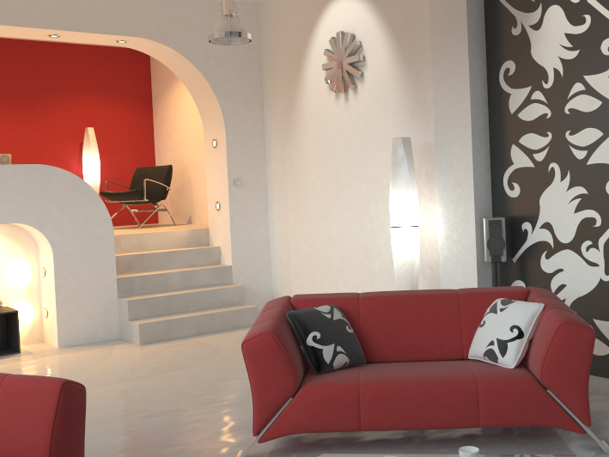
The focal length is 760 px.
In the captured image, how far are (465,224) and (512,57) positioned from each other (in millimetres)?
1323

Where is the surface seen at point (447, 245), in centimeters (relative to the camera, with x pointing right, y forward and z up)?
(115, 608, -13)

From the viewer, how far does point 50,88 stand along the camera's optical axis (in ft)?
33.5

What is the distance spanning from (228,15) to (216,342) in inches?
117

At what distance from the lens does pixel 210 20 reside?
322 inches

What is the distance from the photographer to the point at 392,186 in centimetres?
615

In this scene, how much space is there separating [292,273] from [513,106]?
3.44 meters

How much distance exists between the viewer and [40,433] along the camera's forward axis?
117 inches

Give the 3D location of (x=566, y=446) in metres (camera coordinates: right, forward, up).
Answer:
(1.36, 3.92, -1.13)

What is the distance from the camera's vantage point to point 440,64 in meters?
6.00

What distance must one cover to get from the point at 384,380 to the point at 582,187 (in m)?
2.29

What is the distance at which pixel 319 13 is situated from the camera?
7.59 meters

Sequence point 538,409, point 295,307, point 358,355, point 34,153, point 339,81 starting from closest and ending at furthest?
point 538,409, point 358,355, point 295,307, point 339,81, point 34,153

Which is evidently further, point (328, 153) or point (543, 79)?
point (328, 153)

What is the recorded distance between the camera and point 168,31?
791cm

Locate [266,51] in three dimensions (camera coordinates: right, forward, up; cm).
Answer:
(-42, 844, 196)

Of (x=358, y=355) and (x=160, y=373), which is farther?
(x=160, y=373)

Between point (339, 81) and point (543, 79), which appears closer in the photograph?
point (543, 79)

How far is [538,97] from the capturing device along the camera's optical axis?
5.48 metres

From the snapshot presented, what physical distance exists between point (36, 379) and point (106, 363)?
353 centimetres

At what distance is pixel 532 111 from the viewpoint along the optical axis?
5535 millimetres

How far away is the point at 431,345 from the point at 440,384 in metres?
0.60

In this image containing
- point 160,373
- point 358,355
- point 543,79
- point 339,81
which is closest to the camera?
point 358,355
